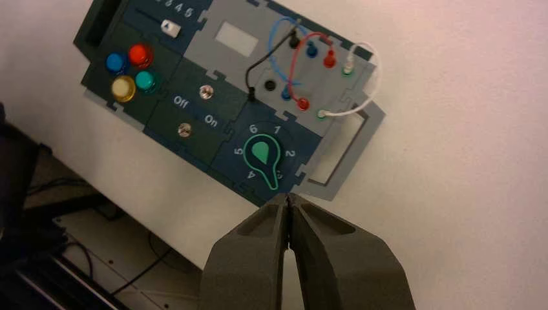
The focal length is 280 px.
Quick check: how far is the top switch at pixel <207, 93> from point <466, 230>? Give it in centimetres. 38.0 centimeters
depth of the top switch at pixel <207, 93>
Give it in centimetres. 34.3 centimeters
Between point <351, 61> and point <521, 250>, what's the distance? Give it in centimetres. 32.6 centimeters
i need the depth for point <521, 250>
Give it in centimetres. 34.8 centimeters
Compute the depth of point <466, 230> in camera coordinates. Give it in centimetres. 35.8 centimeters
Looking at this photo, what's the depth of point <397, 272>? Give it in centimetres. 6.9 centimeters
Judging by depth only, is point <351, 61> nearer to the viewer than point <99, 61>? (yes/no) Yes
